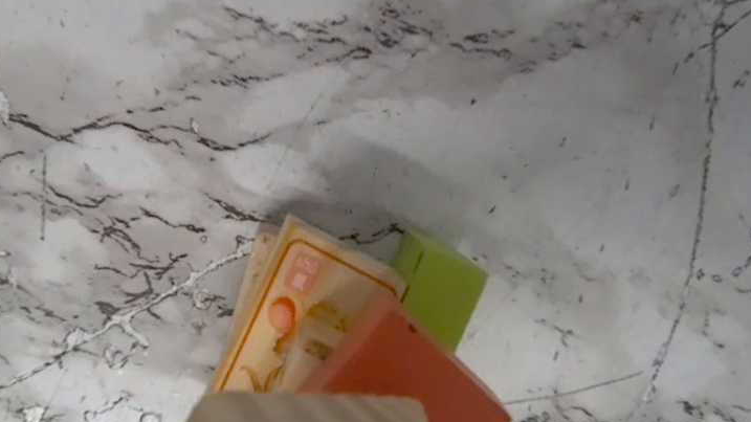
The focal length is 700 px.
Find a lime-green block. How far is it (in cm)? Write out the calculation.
Pixel: (445, 283)
Edges: (397, 270), (473, 310)
Size in pixels = sqrt((473 - 397)^2 + (310 - 270)^2) = 86 px
True size: about 1.8 cm
Depth = focal length * true size / size in pixels = 700 * 1.8 / 86 = 14.7 cm
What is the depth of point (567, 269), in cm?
18.2
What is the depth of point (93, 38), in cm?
17.0
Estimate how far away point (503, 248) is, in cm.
18.0
